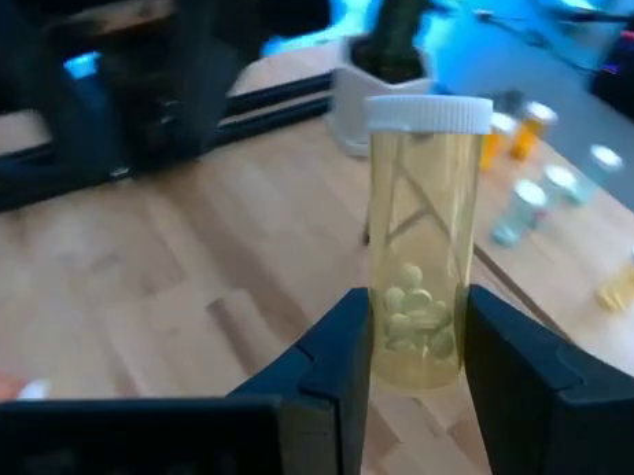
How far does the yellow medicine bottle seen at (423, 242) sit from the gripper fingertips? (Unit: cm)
About 2.1 cm from the yellow medicine bottle seen at (423, 242).
